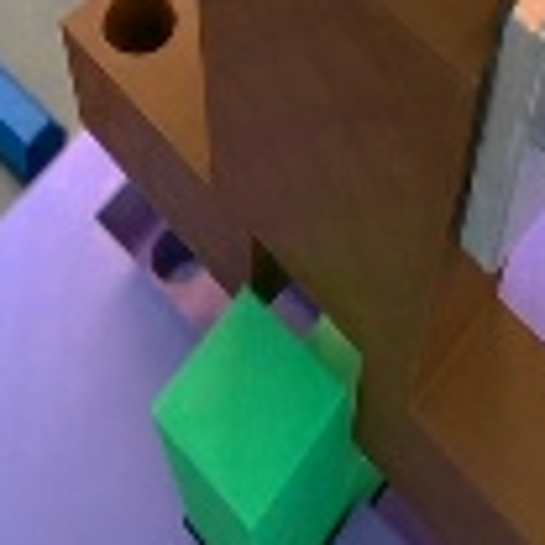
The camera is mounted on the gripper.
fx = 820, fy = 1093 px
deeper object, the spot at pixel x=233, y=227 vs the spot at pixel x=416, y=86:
spot at pixel x=233, y=227
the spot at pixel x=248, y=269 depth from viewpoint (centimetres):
20.3
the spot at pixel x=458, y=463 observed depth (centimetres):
16.6
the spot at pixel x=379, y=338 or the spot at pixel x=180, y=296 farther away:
spot at pixel x=180, y=296
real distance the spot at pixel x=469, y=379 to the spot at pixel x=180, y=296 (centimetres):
12.1
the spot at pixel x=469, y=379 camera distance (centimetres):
17.4
